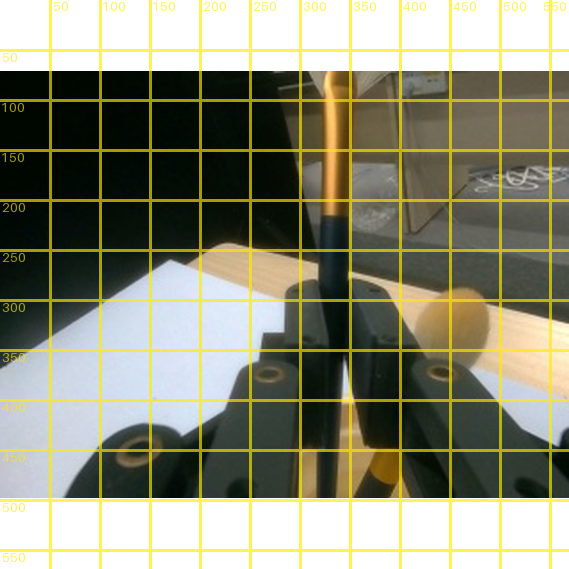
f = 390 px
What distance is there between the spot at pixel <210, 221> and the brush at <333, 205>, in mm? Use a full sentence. The real-world distance between the spot at pixel <210, 221> and the brush at <333, 205> is approximately 1226 millimetres.
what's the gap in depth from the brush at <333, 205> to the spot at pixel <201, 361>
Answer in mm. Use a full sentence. Along the depth axis, the spot at pixel <201, 361> lies beyond the brush at <333, 205> by 304 millimetres.
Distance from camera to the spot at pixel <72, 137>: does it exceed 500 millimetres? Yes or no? Yes
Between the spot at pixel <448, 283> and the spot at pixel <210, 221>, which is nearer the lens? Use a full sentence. Of the spot at pixel <210, 221> and the spot at pixel <448, 283>, the lower depth value goes to the spot at pixel <210, 221>.
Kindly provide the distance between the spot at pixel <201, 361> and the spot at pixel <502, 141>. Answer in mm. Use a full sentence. Measured in 3D, the distance from the spot at pixel <201, 361> to the spot at pixel <502, 141> is 1540 millimetres.
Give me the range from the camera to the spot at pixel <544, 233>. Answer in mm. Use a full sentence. Relative to the camera, the spot at pixel <544, 233> sits at a depth of 1578 millimetres.
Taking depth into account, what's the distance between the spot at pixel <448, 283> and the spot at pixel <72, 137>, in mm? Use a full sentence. The distance of the spot at pixel <448, 283> from the spot at pixel <72, 137> is about 1314 millimetres.
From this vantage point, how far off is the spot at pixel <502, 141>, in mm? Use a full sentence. From where the picture was taken, the spot at pixel <502, 141> is about 1451 millimetres away.
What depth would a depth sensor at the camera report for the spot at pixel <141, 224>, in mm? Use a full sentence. From the lens, the spot at pixel <141, 224> is about 1034 millimetres away.
